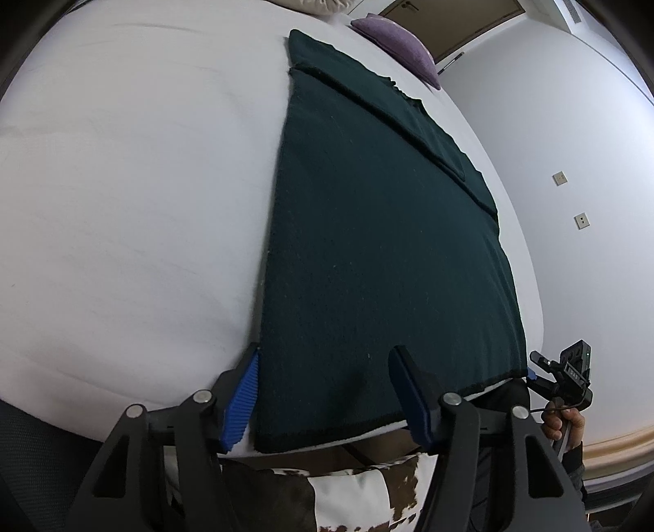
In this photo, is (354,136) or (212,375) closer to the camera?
(212,375)

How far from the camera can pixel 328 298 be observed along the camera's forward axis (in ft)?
0.563

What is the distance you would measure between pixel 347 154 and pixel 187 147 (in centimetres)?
14.1

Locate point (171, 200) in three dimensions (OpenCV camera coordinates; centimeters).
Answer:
(-8.5, -4.3, 11.6)

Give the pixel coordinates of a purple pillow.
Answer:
[394, 34]

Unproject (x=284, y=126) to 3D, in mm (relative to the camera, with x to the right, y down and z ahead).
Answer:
(-35, -127, 184)

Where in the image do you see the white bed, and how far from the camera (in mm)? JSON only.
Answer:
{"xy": [135, 196], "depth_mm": 104}

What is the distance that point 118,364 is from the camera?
0.262ft

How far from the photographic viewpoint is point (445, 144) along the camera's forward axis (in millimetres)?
433

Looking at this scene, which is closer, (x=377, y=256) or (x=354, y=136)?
(x=377, y=256)

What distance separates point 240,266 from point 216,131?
102 millimetres

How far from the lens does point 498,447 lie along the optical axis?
0.199ft

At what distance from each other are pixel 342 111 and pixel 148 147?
0.696ft

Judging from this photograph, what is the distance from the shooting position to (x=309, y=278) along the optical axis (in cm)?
16.0

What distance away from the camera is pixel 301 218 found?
161 millimetres

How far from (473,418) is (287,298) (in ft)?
0.380

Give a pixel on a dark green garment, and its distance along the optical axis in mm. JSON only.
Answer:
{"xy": [379, 245], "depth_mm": 197}

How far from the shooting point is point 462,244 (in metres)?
0.296

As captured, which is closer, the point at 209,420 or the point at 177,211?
the point at 209,420

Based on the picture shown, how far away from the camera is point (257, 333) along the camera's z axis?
0.126 meters
